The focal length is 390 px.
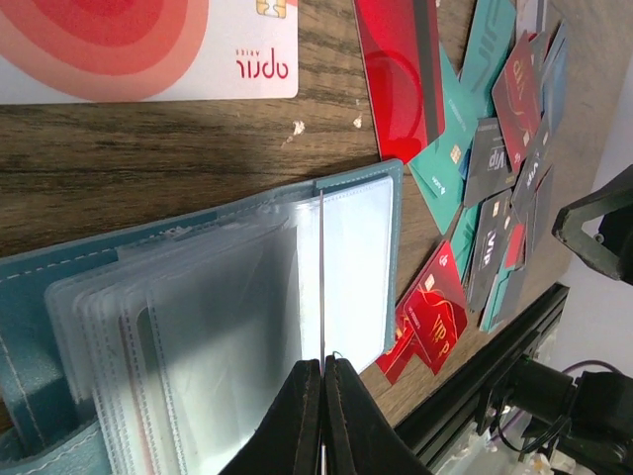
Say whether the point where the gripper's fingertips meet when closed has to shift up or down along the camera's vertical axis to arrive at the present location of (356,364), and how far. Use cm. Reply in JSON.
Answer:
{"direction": "down", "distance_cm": 2.5}

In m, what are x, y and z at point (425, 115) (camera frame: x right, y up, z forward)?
(0.052, 0.061, 0.189)

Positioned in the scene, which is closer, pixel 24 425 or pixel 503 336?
pixel 24 425

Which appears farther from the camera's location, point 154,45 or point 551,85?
point 551,85

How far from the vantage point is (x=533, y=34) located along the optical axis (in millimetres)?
266

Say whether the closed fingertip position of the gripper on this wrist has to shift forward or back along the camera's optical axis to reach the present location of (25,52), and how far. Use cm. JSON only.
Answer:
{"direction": "back", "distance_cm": 1.9}

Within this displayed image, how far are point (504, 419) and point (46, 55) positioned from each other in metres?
0.637

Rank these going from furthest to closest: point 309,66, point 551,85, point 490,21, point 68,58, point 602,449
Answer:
point 602,449 > point 551,85 > point 490,21 > point 309,66 > point 68,58

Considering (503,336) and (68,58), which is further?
(503,336)

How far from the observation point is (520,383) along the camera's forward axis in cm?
46.9

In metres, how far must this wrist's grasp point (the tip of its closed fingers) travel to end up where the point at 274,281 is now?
0.038

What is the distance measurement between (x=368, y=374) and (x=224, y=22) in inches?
7.38

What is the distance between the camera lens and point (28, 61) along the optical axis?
7.7cm

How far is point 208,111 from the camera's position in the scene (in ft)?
0.356

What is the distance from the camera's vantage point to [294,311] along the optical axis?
0.134m

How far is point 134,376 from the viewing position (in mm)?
86

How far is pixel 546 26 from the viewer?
11.20 inches

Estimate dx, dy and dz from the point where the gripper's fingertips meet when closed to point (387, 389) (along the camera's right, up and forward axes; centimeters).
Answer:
(4.2, -6.0, 15.1)

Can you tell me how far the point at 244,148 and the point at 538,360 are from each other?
27.71 inches

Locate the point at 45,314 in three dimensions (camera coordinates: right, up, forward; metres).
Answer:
(-0.063, -0.017, 0.087)

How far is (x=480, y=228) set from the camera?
27.9 centimetres

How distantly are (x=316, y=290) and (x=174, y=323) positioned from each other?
0.065m

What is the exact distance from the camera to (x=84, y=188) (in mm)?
91

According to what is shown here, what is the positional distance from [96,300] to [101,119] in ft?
0.139

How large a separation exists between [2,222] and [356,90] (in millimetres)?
121

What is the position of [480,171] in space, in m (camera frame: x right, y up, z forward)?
(0.105, 0.045, 0.253)

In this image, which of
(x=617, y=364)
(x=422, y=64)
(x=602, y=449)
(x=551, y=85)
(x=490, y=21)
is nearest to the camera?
(x=422, y=64)
